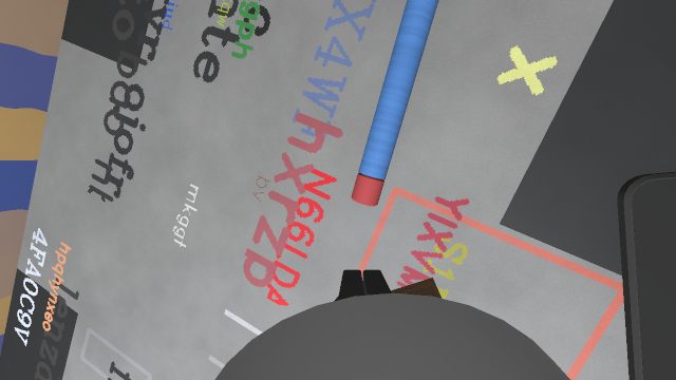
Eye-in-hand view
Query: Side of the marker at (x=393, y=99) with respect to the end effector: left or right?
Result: Right
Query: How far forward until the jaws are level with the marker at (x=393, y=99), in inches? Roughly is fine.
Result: Roughly 1 in
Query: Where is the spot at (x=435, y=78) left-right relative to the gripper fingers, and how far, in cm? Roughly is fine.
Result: Right 4 cm
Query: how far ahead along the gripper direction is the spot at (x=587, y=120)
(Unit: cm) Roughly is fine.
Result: Roughly 1 cm
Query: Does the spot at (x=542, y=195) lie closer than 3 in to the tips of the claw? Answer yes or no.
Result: No
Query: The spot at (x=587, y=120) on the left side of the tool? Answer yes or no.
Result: No
